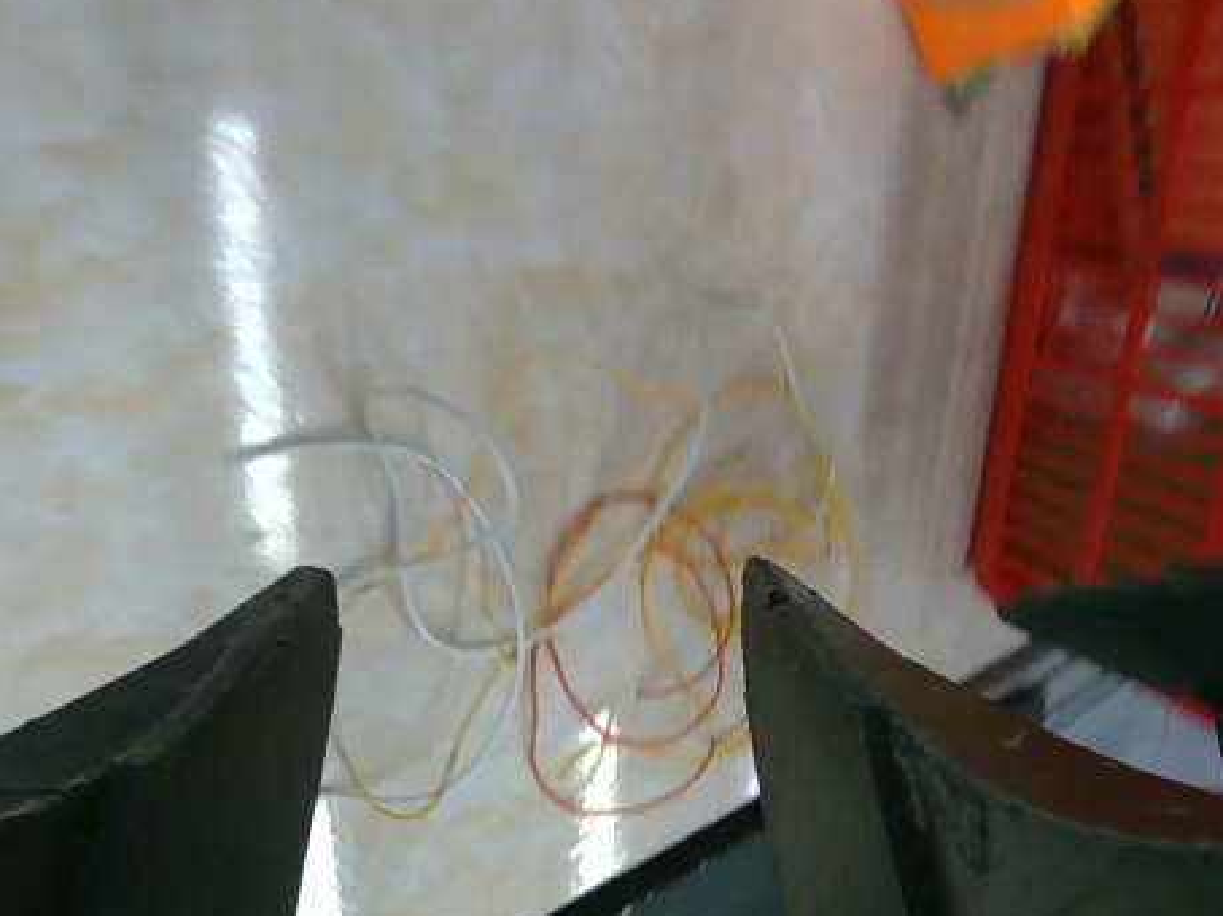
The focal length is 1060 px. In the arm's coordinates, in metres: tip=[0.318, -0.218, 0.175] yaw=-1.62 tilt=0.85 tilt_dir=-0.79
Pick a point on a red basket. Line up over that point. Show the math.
Red basket: at (1189, 375)
Where the gripper would land: (164, 396)
Gap right in the image ~ 0.391 m
Gap up in the image ~ -0.031 m
Image right, in the arm's axes = (cos(yaw), sin(yaw)) = (cos(-1.62), sin(-1.62)) = (-0.049, -0.999)
Image up, in the arm's axes = (-sin(yaw), cos(yaw)) = (0.999, -0.049)
Move = gap right * image right + gap up * image up = 0.391 * (-0.049, -0.999) + (-0.031) * (0.999, -0.049) = (-0.050, -0.389) m
New position = tip + move = (0.318, -0.218) + (-0.050, -0.389) = (0.268, -0.607) m
Distance to move = sqrt((-0.050)**2 + (-0.389)**2) = 0.392 m
Lined up before the move (within 0.02 m)? 0.392 >= 0.02, so no
